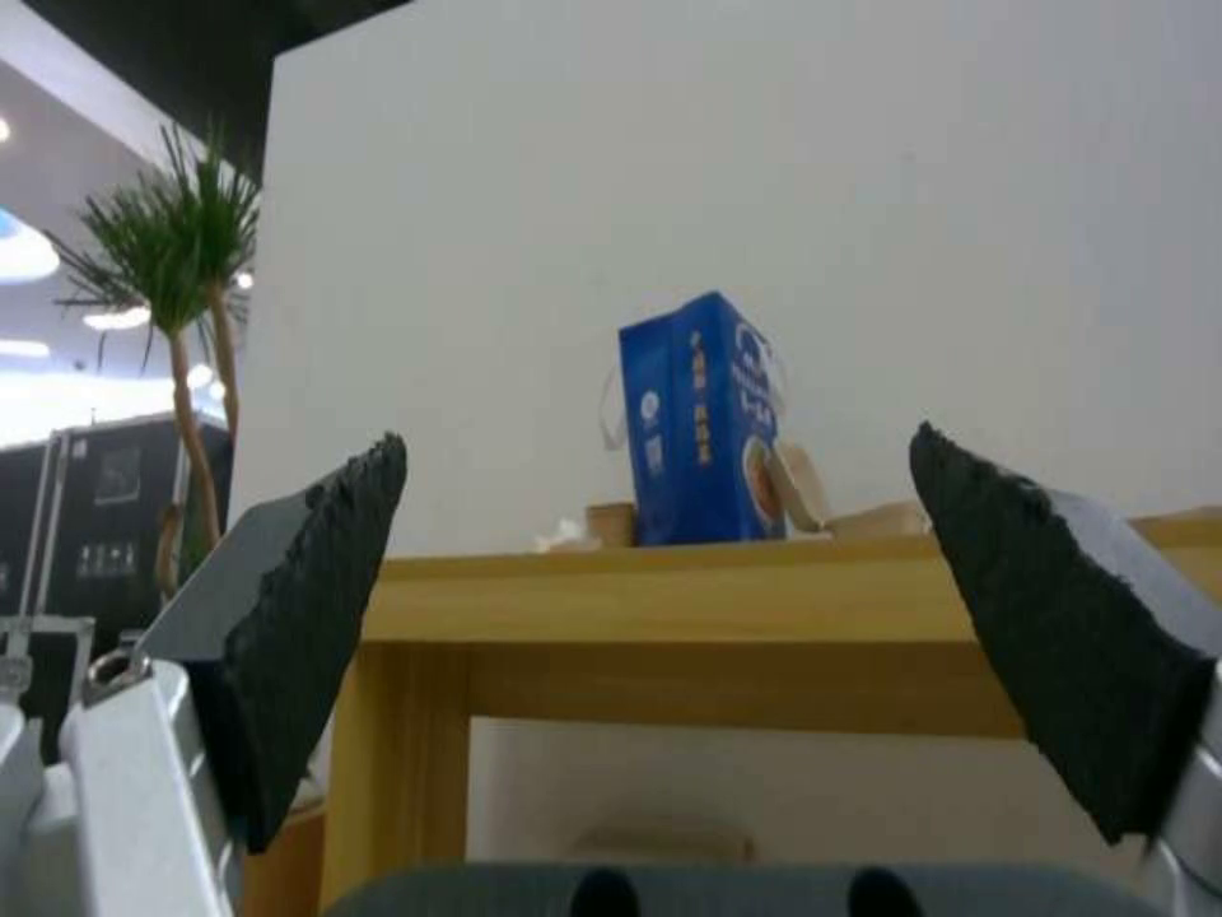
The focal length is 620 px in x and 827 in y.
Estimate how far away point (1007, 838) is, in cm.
109.7
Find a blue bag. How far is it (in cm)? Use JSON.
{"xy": [698, 396], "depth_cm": 98.3}
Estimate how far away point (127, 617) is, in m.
2.359
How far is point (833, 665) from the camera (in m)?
1.135
